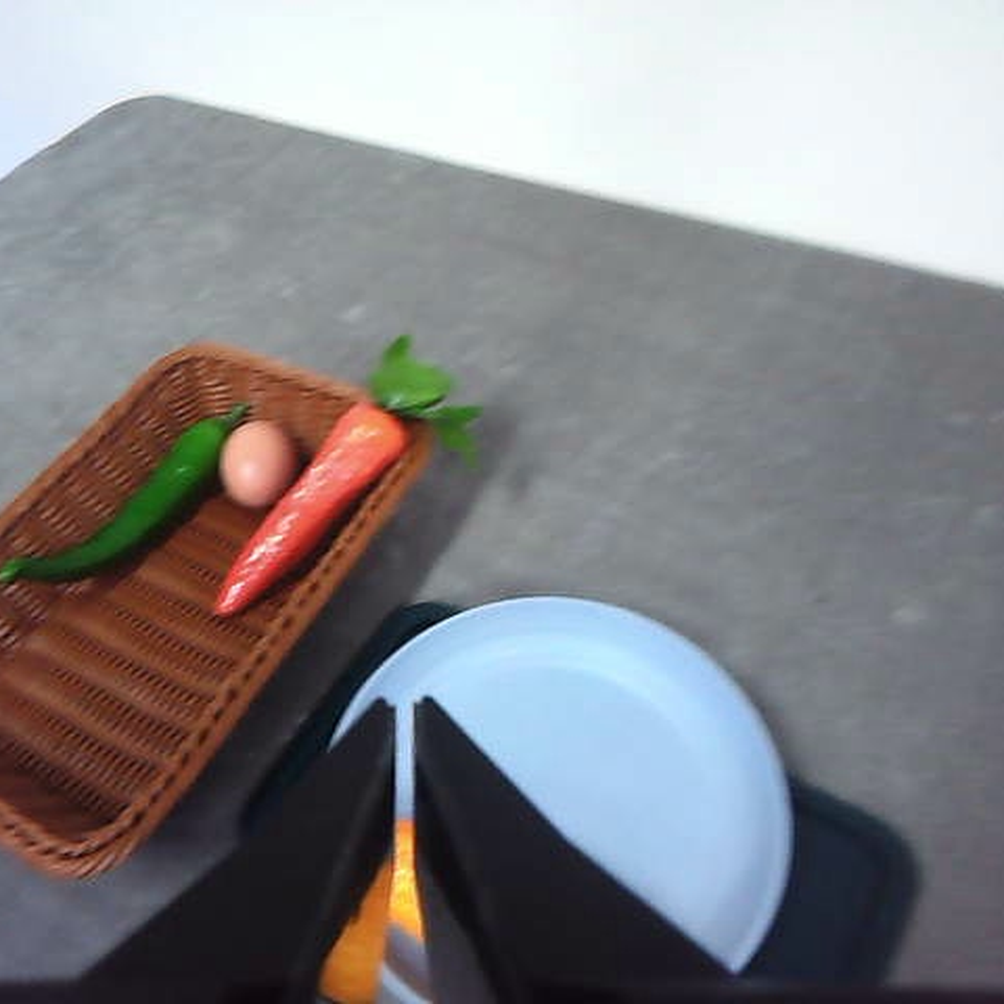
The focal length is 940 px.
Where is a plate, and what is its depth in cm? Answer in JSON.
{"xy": [618, 726], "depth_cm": 45.3}
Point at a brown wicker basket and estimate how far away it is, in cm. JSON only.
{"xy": [59, 712], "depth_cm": 49.5}
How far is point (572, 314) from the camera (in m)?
0.672
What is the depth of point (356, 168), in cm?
84.3
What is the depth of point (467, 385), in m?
0.639
